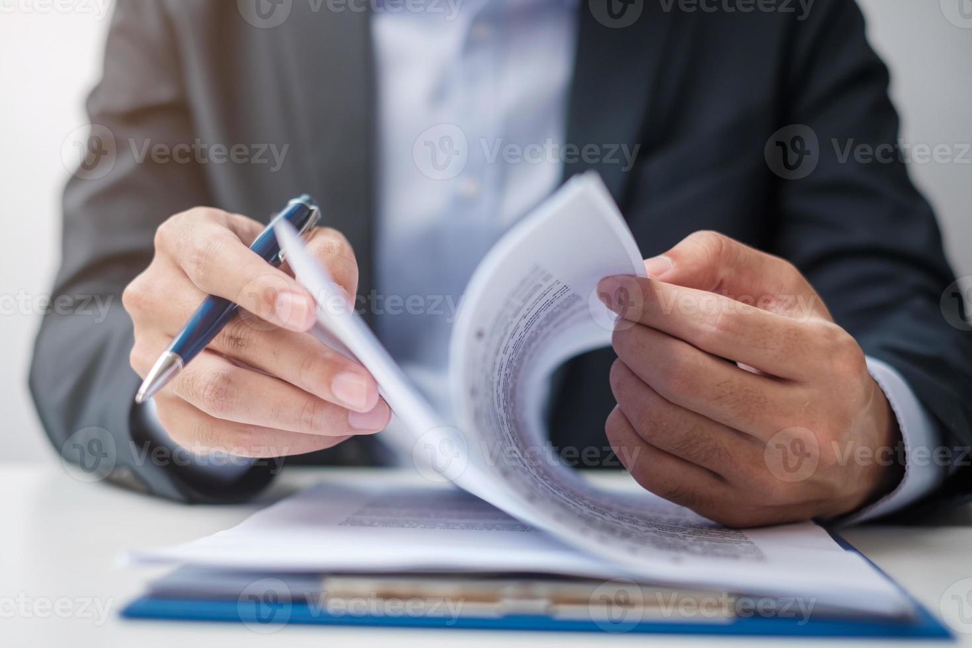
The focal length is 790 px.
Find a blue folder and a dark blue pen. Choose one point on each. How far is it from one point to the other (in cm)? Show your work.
Blue folder: at (547, 624), depth ≈ 22.7 cm
Dark blue pen: at (221, 306), depth ≈ 29.1 cm
Difference across the image ≈ 14.9 cm
Depth difference = 29.1 - 22.7 = 6.4 cm
Straight-line distance = sqrt(difference across the image^2 + depth difference^2) = sqrt(14.9^2 + 6.4^2) = 16.2 cm
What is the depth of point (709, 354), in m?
0.288
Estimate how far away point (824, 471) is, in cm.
30.8
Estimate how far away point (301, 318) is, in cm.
25.5
